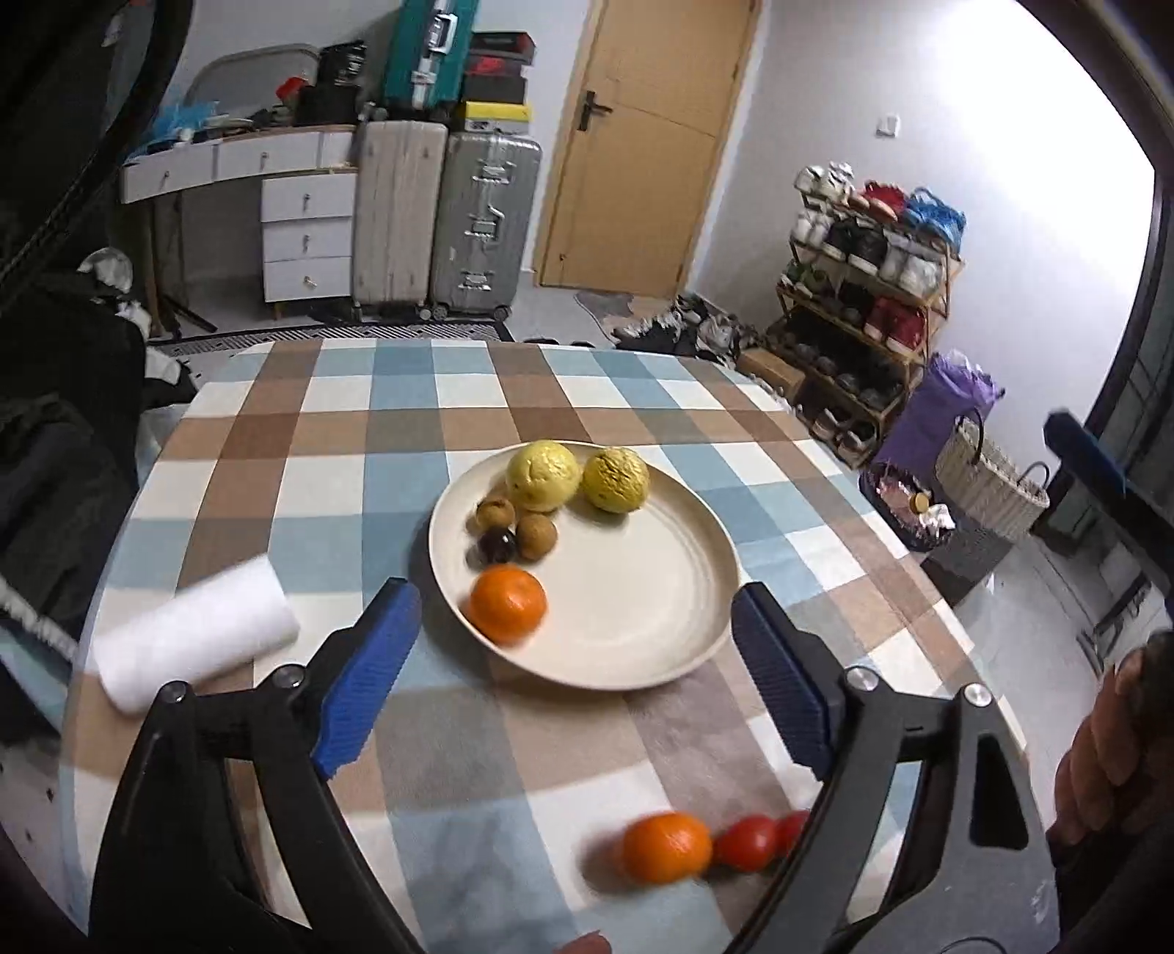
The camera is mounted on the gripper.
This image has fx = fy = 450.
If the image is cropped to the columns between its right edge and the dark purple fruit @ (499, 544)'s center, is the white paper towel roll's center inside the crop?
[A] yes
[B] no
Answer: B
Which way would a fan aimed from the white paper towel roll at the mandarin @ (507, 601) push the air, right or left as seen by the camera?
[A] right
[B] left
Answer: A
